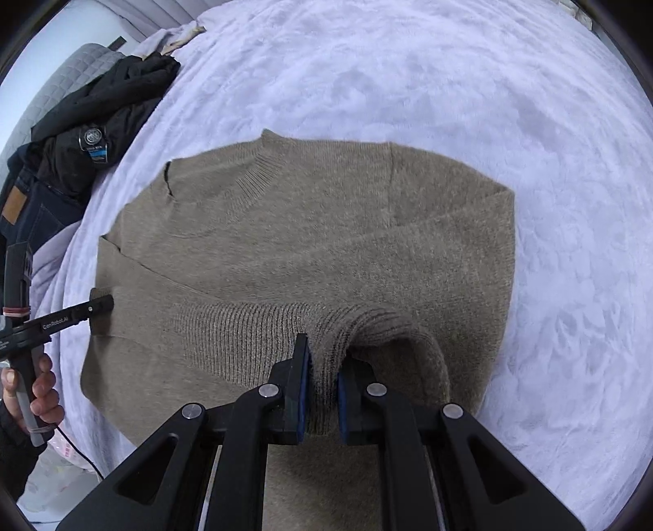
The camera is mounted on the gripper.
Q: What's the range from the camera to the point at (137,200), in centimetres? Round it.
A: 24
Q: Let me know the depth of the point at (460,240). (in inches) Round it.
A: 5
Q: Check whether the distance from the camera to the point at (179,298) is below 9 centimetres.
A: Nope
